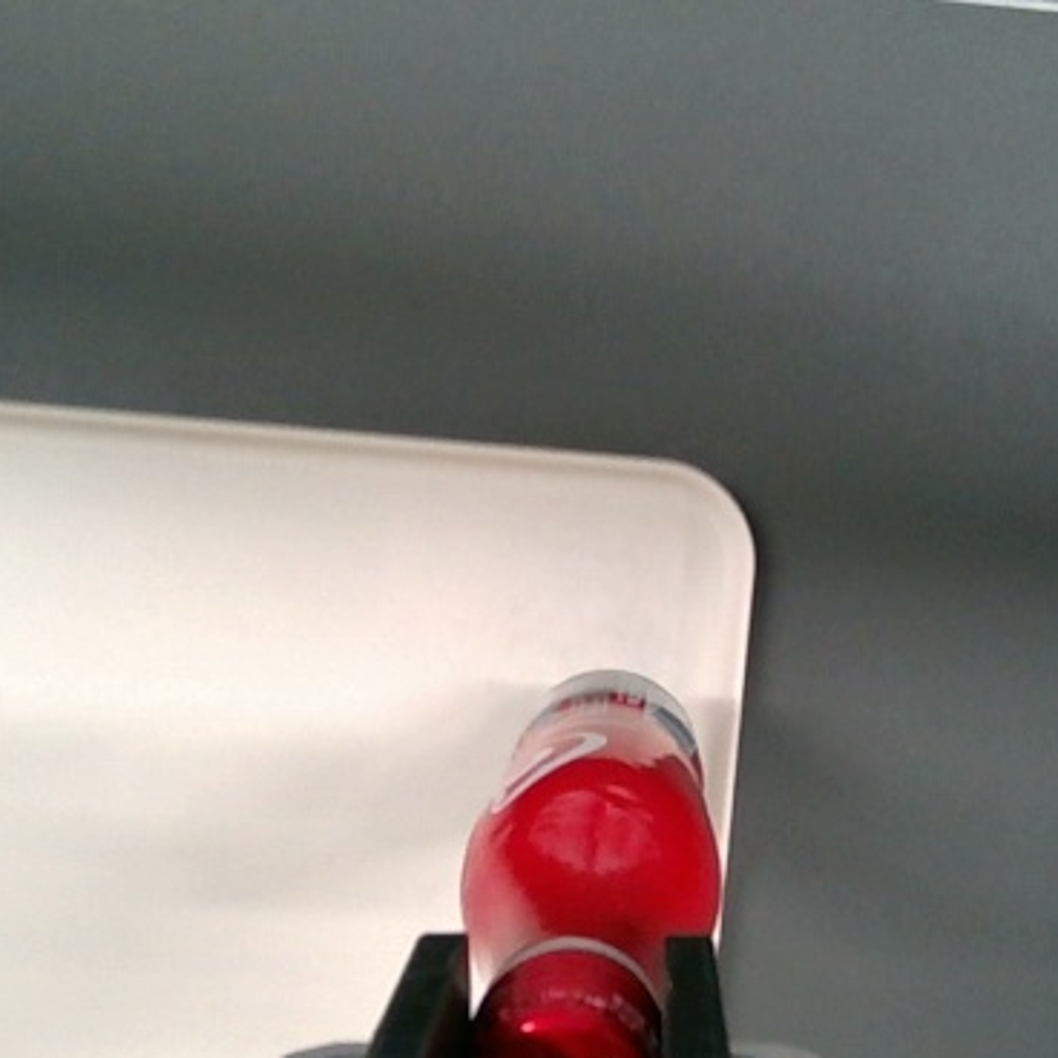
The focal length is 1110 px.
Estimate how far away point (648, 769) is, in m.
0.19
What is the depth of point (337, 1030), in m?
0.39
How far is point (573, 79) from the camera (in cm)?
38.7
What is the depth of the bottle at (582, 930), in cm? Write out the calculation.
True size ≈ 3.9 cm
Endpoints: (467, 930), (708, 930)
Apparent size = 708 - 467 = 241 px
Distance from the camera = focal length × true size / apparent size = 1110 × 3.9 / 241 = 18.0 cm
